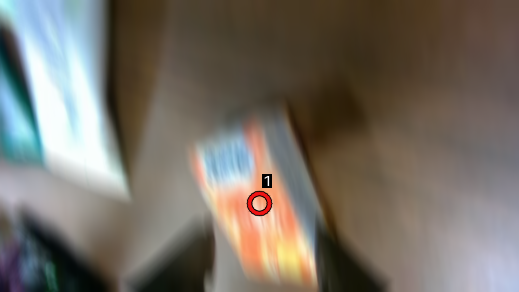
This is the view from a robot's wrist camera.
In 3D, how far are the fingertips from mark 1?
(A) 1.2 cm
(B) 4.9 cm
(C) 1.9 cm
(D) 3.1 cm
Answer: (D) 3.1 cm
